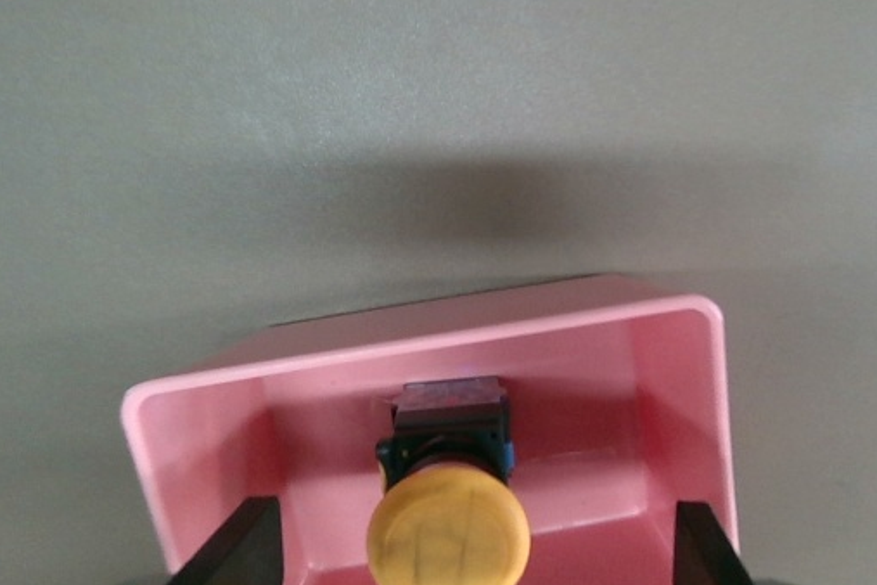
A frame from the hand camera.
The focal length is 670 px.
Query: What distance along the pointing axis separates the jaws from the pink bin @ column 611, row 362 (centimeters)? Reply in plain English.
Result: I'd say 7.1 centimetres.
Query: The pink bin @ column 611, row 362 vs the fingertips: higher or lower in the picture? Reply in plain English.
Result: In the picture, the pink bin @ column 611, row 362 appears higher than the fingertips.
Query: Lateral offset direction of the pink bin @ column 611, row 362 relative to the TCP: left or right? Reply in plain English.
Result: Right, as far as I can tell.
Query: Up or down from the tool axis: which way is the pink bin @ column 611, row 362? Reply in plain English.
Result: It's up.
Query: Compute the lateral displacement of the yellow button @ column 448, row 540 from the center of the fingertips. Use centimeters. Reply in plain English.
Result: Something like 0.7 centimetres left.
